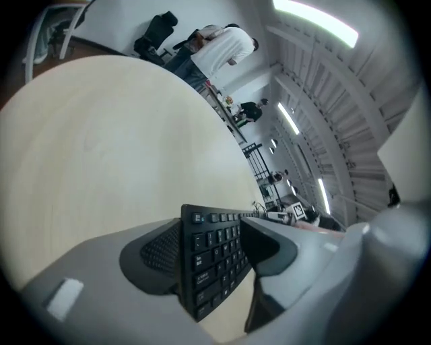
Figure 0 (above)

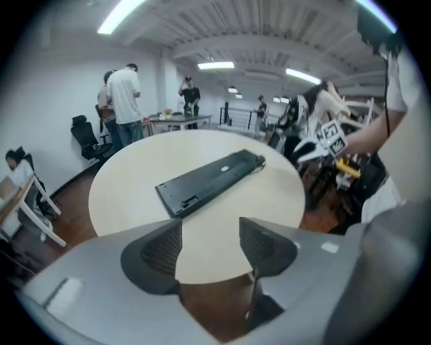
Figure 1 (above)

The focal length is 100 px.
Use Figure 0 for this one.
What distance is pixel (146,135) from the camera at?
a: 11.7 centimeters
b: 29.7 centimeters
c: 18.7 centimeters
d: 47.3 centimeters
a
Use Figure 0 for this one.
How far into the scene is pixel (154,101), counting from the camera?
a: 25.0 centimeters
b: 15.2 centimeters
b
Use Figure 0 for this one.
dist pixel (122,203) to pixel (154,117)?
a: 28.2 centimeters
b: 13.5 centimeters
b
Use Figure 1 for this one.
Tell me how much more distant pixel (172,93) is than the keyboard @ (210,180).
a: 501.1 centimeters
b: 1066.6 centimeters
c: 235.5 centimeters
c
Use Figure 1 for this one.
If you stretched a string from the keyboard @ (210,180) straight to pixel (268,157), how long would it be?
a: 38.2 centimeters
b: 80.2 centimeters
a
